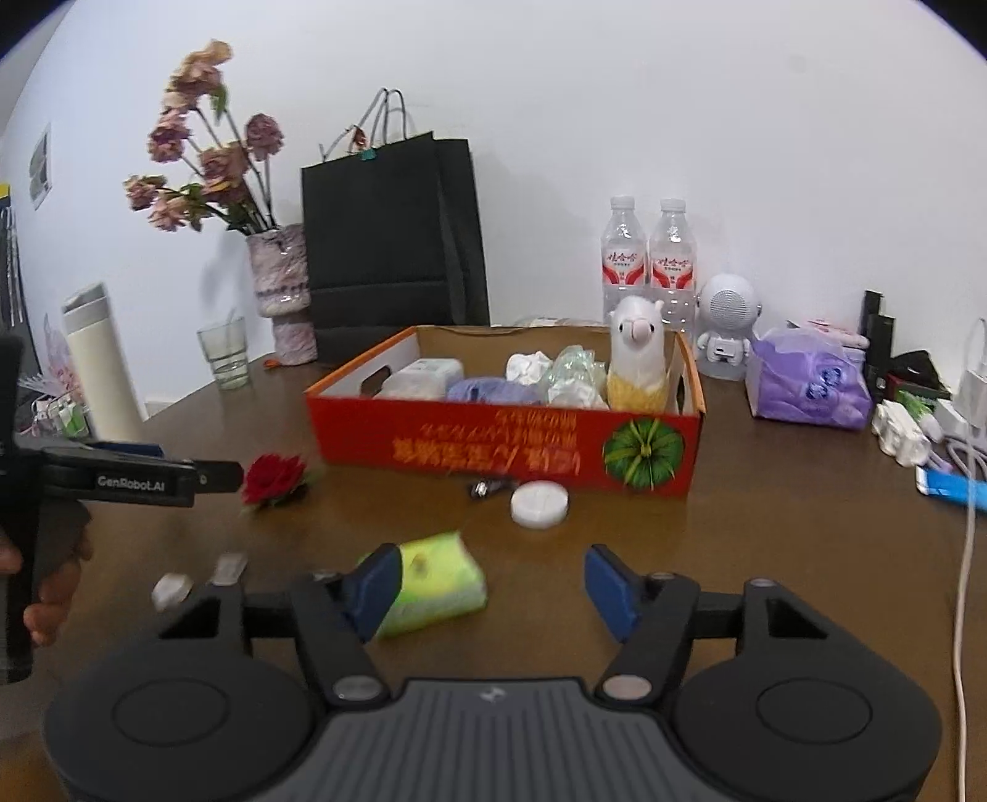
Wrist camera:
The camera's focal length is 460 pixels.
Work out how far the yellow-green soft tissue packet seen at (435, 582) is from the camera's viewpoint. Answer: Around 23.8 cm.
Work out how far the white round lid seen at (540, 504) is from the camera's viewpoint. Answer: Around 31.2 cm.
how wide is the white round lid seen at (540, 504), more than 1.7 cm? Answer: Yes
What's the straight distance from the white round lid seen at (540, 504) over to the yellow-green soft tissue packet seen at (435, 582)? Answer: About 10.3 cm apart.
